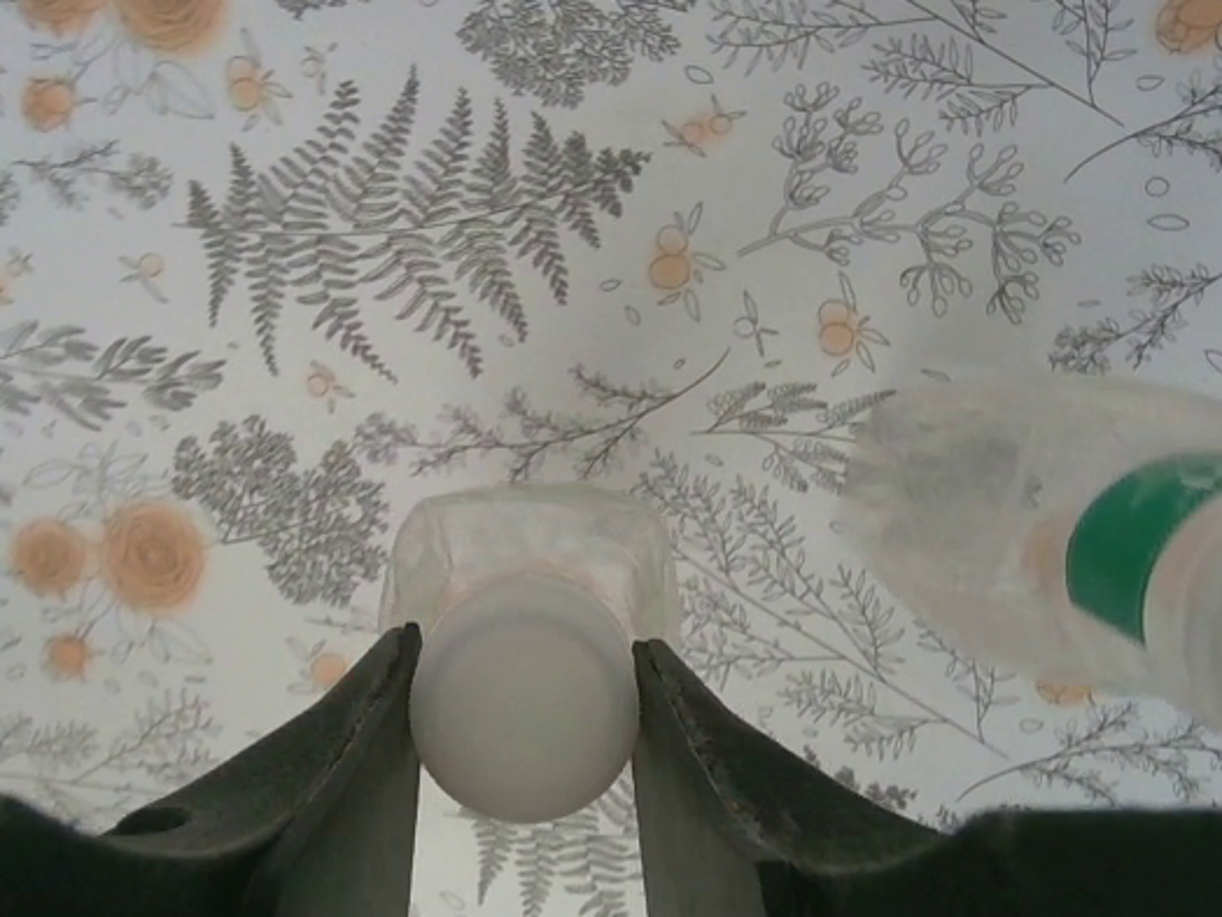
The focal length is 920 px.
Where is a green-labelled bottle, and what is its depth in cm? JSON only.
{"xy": [1167, 537], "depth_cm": 12.9}
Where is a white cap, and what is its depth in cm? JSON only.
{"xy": [521, 698], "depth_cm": 12.8}
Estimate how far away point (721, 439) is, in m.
0.304
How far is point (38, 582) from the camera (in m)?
0.345
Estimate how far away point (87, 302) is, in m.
0.326
